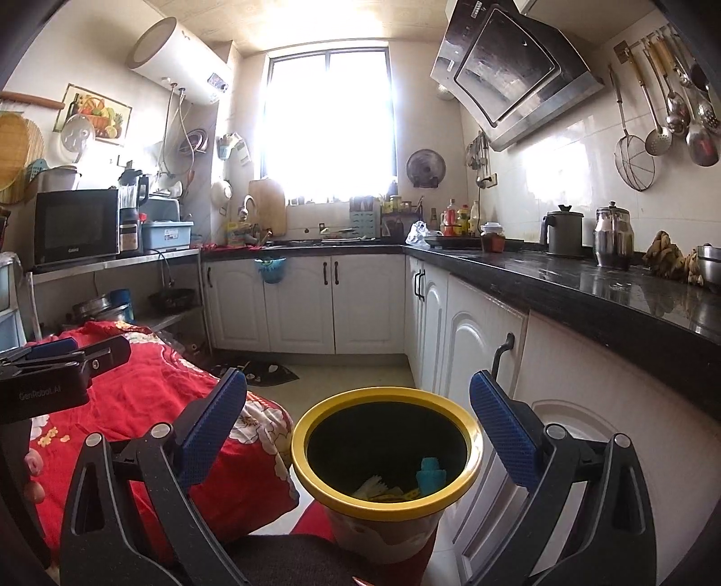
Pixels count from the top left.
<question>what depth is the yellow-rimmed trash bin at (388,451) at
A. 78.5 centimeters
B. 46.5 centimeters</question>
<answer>B</answer>
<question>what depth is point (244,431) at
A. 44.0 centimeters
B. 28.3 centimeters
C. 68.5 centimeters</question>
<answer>B</answer>
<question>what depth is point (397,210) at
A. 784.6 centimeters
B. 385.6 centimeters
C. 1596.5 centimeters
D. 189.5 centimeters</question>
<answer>D</answer>
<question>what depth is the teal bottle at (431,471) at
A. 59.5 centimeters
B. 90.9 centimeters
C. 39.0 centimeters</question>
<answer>C</answer>
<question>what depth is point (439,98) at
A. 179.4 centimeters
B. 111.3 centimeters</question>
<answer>A</answer>
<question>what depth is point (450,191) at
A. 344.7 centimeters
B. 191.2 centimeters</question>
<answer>B</answer>
